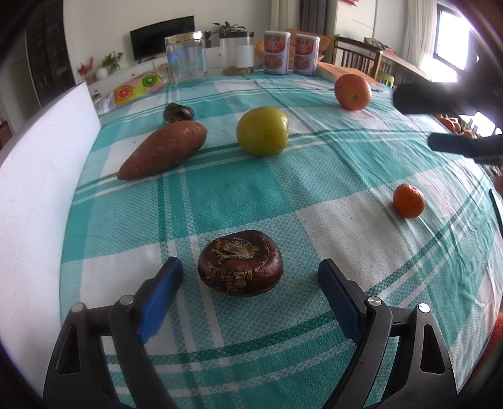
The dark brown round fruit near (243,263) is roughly 43 mm across.
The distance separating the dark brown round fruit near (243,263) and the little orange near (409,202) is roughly 146 mm.
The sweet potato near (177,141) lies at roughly 150 mm from the camera.
